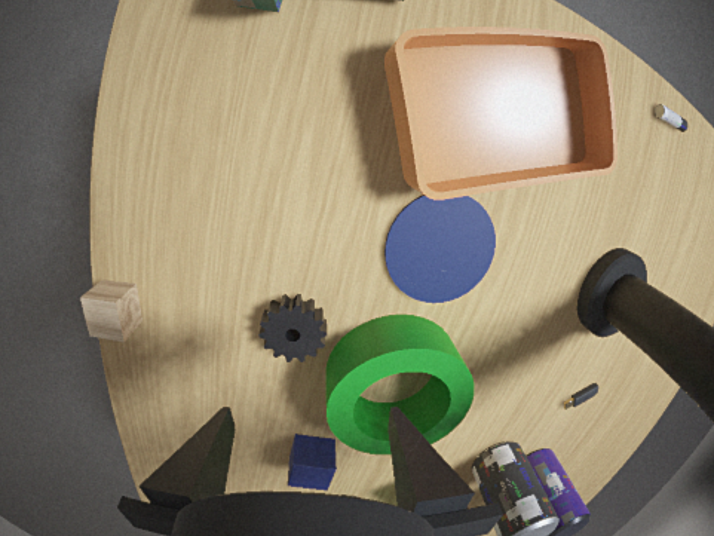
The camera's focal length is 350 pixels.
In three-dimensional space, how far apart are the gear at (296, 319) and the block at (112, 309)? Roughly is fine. 14 cm.
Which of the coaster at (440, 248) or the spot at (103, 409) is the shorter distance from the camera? The coaster at (440, 248).
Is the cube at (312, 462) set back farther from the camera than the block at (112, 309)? Yes.
